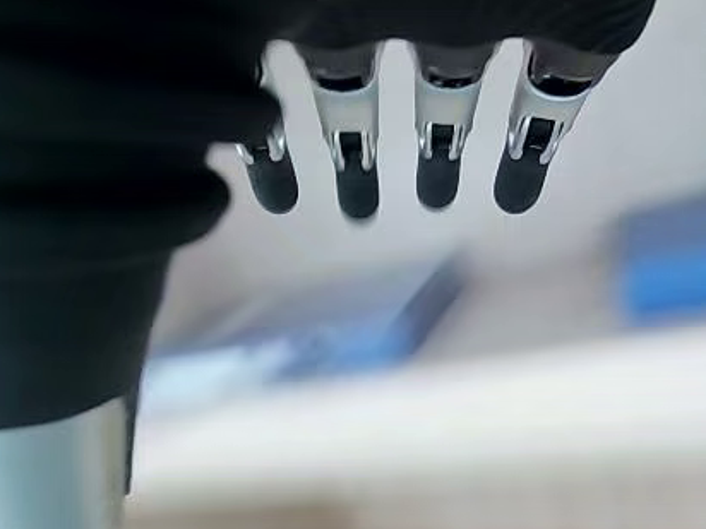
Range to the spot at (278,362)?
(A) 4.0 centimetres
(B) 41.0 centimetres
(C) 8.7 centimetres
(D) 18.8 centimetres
(B)
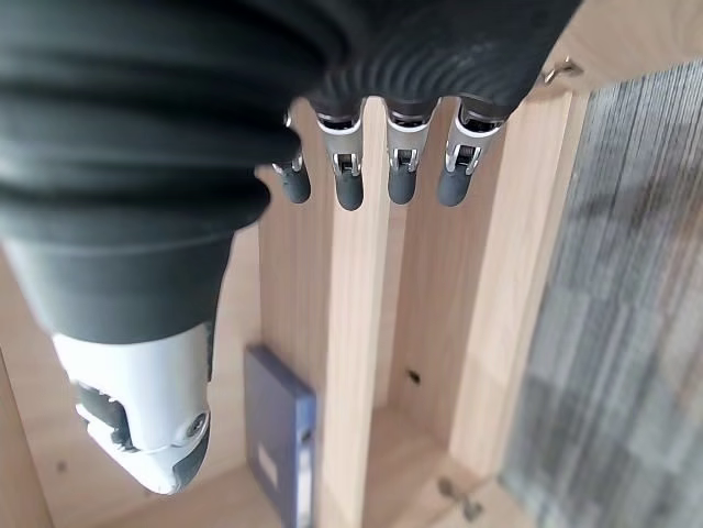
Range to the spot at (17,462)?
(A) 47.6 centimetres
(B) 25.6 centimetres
(A)
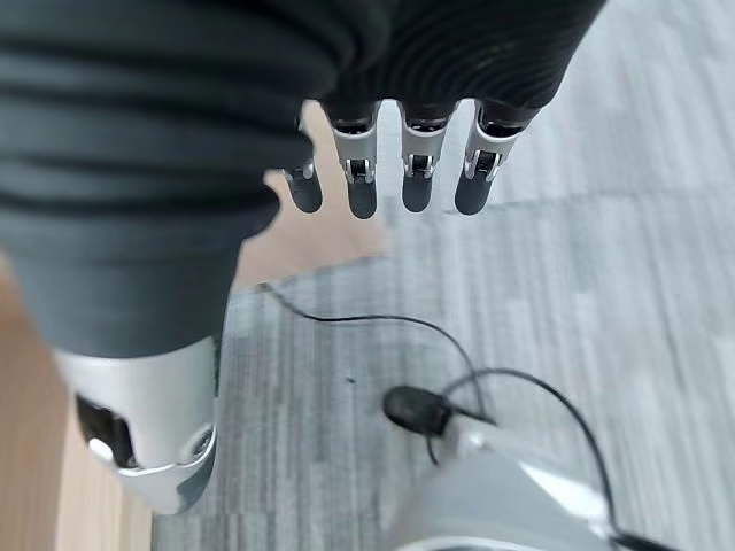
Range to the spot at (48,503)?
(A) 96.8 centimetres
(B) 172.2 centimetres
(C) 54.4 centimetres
(C)
